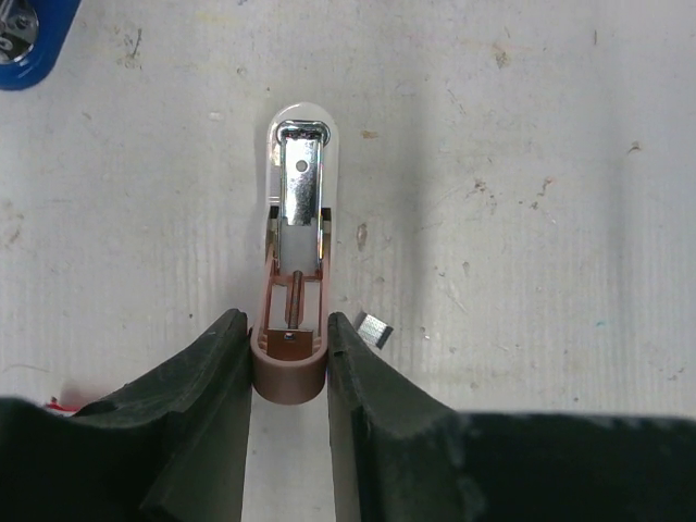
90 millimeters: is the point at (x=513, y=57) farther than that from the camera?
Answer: Yes.
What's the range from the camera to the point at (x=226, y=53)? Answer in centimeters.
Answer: 18.8 centimeters.
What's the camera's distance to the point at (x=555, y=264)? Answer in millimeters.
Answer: 209 millimeters.
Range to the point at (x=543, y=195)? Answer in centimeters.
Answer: 20.9 centimeters.
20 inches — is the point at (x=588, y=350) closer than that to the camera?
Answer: Yes.
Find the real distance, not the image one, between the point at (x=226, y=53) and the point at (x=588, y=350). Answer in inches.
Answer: 7.8 inches.
